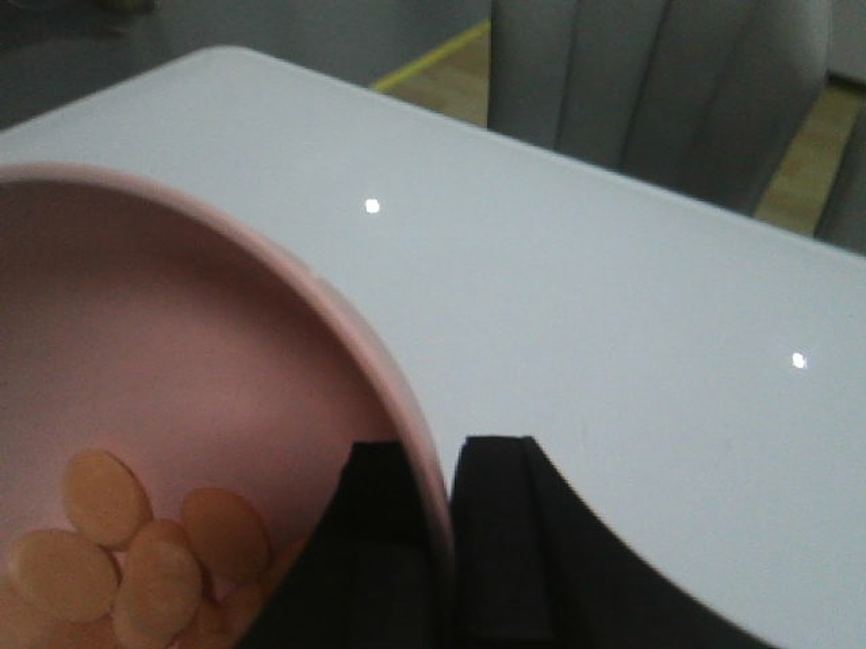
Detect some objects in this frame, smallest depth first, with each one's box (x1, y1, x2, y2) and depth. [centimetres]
1. gray chair: [815, 108, 866, 254]; 84.7 cm
2. gray chair: [488, 0, 829, 214]; 99.2 cm

